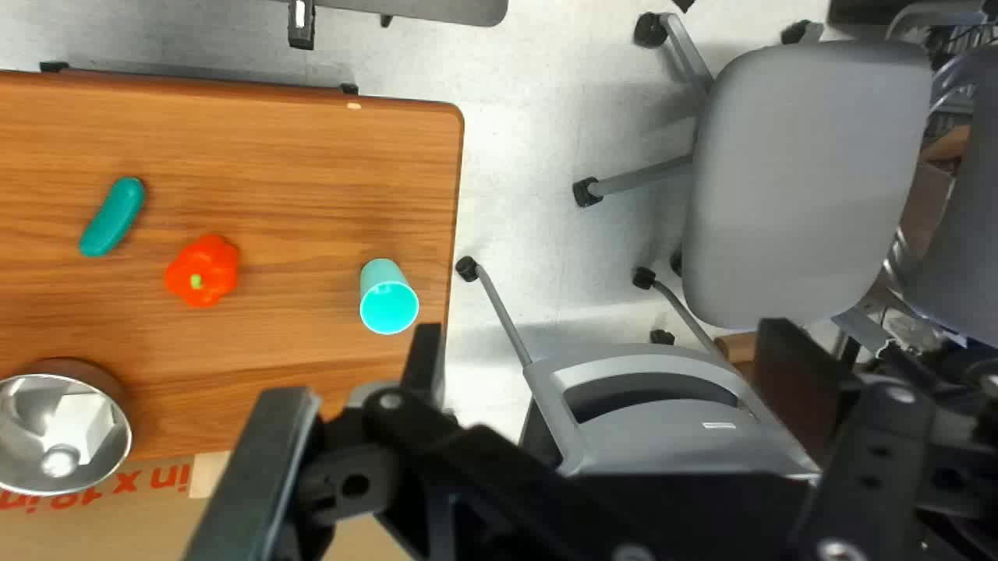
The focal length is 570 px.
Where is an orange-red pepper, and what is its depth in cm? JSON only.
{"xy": [203, 269], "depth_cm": 42.9}
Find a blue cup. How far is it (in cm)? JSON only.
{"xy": [390, 302], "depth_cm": 46.6}
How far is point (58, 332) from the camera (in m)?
0.474
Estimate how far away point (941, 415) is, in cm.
11.8
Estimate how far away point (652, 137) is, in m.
1.362
